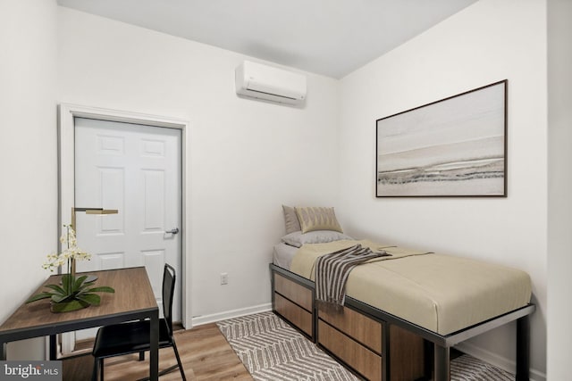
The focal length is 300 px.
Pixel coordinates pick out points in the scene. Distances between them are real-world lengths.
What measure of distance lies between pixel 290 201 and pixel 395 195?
1147 millimetres

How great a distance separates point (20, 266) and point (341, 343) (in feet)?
6.70

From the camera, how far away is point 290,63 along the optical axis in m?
3.47

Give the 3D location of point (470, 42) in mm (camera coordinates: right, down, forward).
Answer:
(1487, -1195, 2441)

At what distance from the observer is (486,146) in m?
2.32

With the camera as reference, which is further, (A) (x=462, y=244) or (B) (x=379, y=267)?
(A) (x=462, y=244)

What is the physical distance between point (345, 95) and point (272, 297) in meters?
2.59

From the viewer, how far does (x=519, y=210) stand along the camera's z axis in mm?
2139

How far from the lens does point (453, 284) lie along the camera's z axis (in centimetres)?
171

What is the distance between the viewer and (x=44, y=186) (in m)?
2.04

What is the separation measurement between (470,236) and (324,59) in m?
2.31

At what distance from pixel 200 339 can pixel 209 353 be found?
29cm

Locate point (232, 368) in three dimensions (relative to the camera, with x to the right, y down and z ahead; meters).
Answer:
(-0.39, 1.30, 2.22)

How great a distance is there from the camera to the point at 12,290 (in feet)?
4.81

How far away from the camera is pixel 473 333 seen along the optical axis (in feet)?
5.40

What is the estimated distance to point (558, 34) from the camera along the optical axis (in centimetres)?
54

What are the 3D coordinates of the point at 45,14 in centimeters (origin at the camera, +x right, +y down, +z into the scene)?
(-166, -121, 209)

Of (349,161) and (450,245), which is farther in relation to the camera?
(349,161)

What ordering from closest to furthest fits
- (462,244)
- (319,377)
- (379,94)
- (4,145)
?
1. (4,145)
2. (319,377)
3. (462,244)
4. (379,94)

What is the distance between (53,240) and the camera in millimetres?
2254

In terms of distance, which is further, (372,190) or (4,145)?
(372,190)

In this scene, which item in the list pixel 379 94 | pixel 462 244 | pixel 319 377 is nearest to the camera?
pixel 319 377

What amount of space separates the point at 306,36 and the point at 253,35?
50cm
